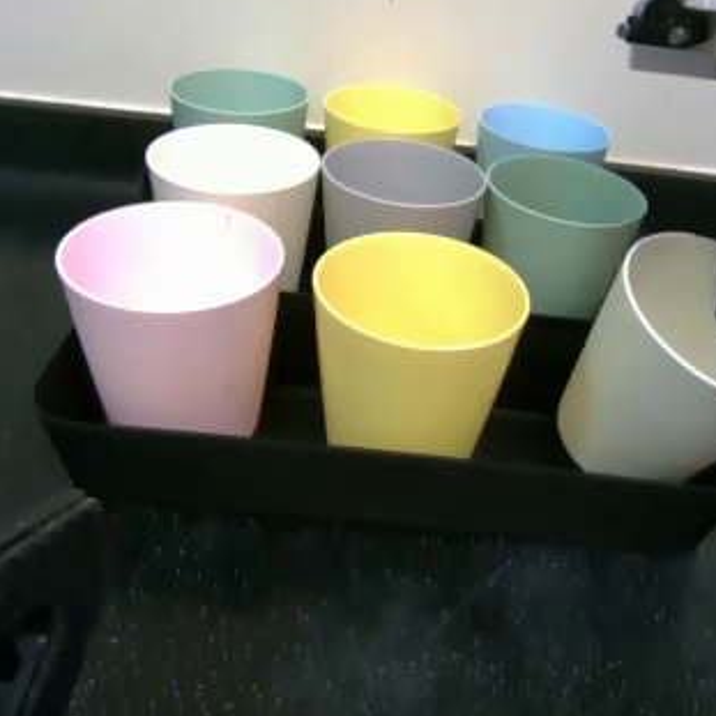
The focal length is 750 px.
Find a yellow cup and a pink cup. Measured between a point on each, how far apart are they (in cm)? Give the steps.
Yellow cup: at (420, 295), depth: about 30.7 cm
Pink cup: at (169, 263), depth: about 29.0 cm
Offset in the image plane: about 9.9 cm
Depth offset = 30.7 - 29.0 = 1.7 cm
Distance = sqrt(offset in the image plane^2 + depth offset^2) = sqrt(9.9^2 + 1.7^2) = 10.0 cm
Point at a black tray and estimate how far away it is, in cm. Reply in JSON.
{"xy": [516, 493], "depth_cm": 27.4}
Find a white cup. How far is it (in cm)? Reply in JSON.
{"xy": [680, 390], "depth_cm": 25.1}
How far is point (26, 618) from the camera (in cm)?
7.9
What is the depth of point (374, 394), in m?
0.26
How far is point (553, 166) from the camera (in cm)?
38.8
